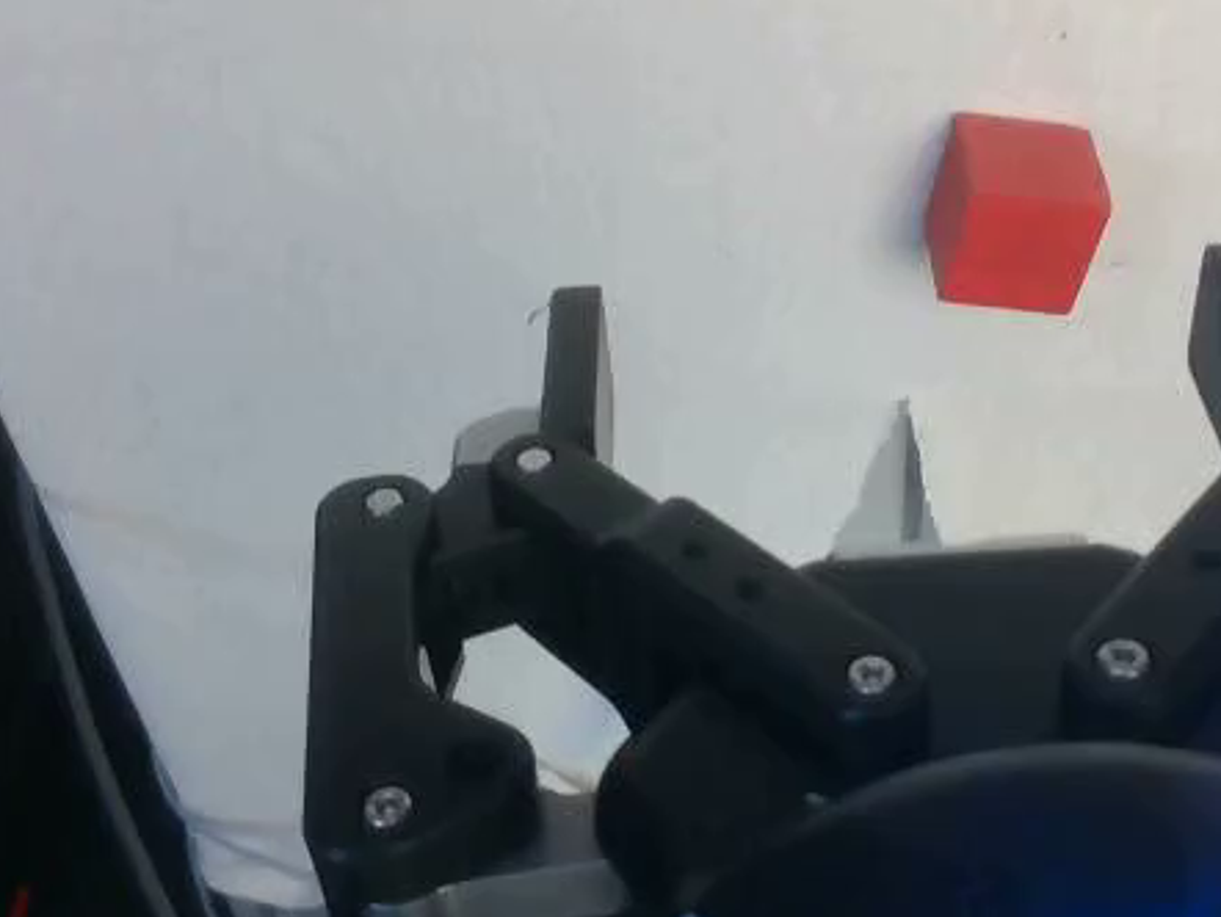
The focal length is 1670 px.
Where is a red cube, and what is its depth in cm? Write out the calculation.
Pixel: (1017, 200)
Endpoints: (1005, 308), (1029, 119)
Apparent span = √((1029 - 1005)² + (308 - 119)²) = 191 px
Real span ≈ 6.7 cm
Depth = focal length × real span / apparent span = 1670 × 6.7 / 191 = 58.6 cm
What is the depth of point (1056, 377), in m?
0.690
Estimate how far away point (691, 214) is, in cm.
63.0
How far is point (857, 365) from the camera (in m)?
0.684
